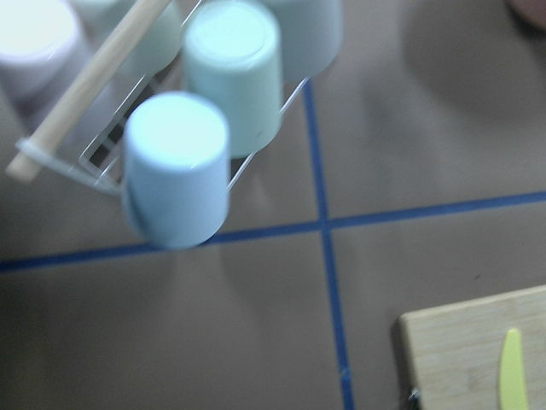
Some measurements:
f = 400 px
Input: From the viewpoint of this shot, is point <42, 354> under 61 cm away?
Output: Yes.
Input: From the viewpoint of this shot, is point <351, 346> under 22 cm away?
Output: No.
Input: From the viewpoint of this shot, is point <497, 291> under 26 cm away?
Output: No.
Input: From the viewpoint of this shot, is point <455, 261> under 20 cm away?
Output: No.
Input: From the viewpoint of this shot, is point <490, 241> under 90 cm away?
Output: Yes.
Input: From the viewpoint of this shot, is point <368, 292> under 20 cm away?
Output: No.
